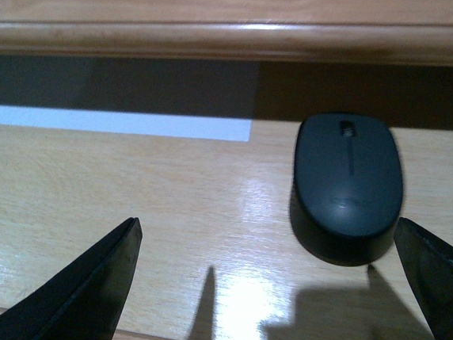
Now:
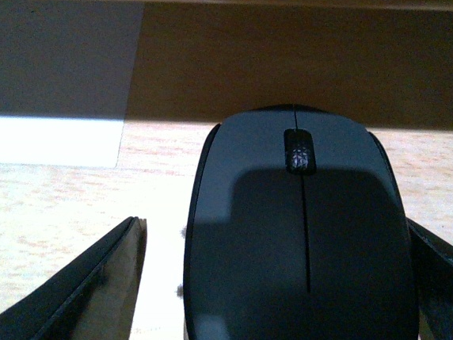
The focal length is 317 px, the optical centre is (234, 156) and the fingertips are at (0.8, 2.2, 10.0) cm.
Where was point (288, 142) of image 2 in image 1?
[342, 125]
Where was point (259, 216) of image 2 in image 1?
[328, 153]
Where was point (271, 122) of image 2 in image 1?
[333, 117]
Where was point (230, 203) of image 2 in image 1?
[314, 149]
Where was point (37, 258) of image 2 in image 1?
[210, 182]
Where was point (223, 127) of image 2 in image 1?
[308, 120]
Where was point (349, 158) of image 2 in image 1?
[373, 133]
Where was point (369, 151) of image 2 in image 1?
[384, 131]
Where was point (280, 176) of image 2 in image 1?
[339, 138]
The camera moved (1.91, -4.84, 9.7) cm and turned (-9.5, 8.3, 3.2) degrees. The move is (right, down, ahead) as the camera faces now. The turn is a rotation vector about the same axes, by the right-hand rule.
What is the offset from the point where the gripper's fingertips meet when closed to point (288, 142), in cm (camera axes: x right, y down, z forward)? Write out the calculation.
In image 1: (342, 125)
Lens distortion: small
Corrected for the turn = (342, 125) rotated by (9.5, -8.3, -3.2) degrees = (292, 68)
Disparity in y = 68 - 142 = -74 px
Pixels from centre = 68 - 156 = -88 px
Depth = (focal length * move down - pixels from centre * move ahead) / disparity = (317 * (-4.84) - (-88) * 9.7) / (-74) = (-1534.28 - (-853.6)) / (-74) = -680.68 / (-74) = 9.2 cm
Right of the camera = (x - centre x) * depth / focal length = (288 - 234) * 9.2 / 317 = 1.6 cm
Down from the camera = (y - centre y) * depth / focal length = (142 - 156) * 9.2 / 317 = -0.4 cm
From the fingertips = (right, down, depth) - fingertips = (1.6, -0.4, 9.2) - (0.8, 2.2, 10.0) = (0.8, -2.6, -0.8) cm
Would closing now pinch that exact spot? no
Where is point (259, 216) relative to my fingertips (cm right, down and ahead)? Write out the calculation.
In image 1: (328, 153)
Lens distortion: small
Corrected for the turn = (328, 153) rotated by (9.5, -8.3, -3.2) degrees = (279, 97)
Disparity in y = 97 - 216 = -119 px
Pixels from centre = 97 - 156 = -59 px
Depth = (focal length * move down - pixels from centre * move ahead) / disparity = (317 * (-4.84) - (-59) * 9.7) / (-119) = (-1534.28 - (-572.3)) / (-119) = -961.98 / (-119) = 8.1 cm
Right of the camera = (x - centre x) * depth / focal length = (259 - 234) * 8.1 / 317 = 0.6 cm
Down from the camera = (y - centre y) * depth / focal length = (216 - 156) * 8.1 / 317 = 1.5 cm
From the fingertips = (right, down, depth) - fingertips = (0.6, 1.5, 8.1) - (0.8, 2.2, 10.0) = (-0.2, -0.7, -1.9) cm
Would closing now pinch that exact spot? maybe
